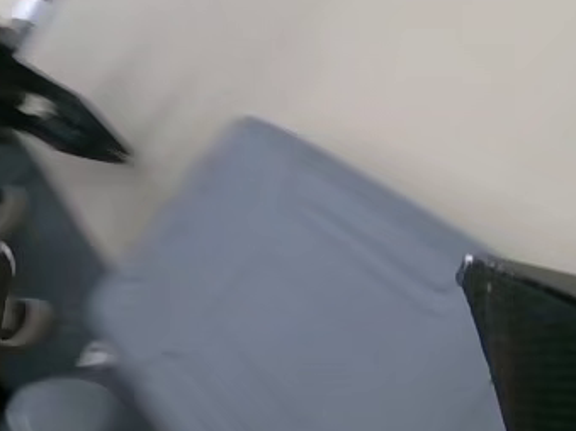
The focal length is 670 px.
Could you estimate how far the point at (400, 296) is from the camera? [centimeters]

~23.1 cm

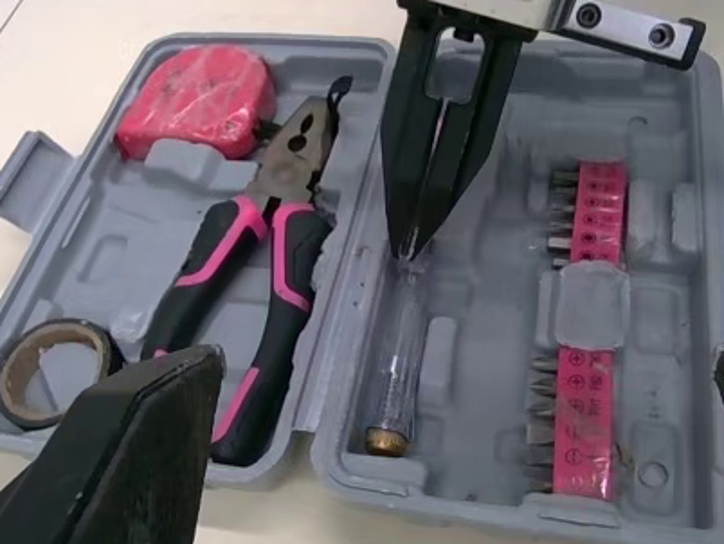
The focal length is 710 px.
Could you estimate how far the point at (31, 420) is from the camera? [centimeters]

~23.0 cm

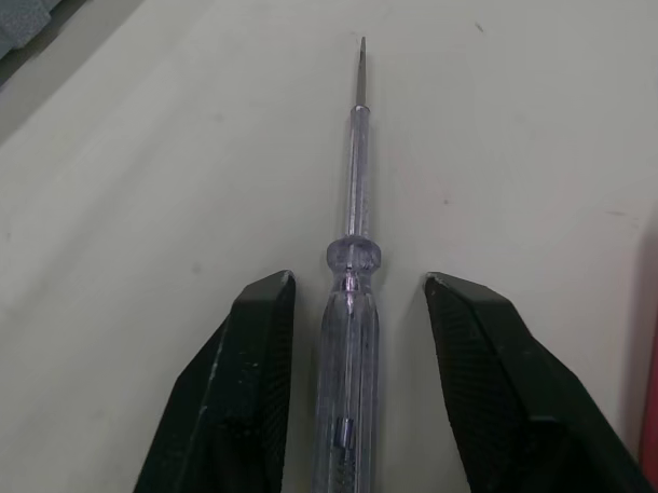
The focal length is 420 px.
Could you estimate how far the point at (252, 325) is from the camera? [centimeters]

~7.1 cm

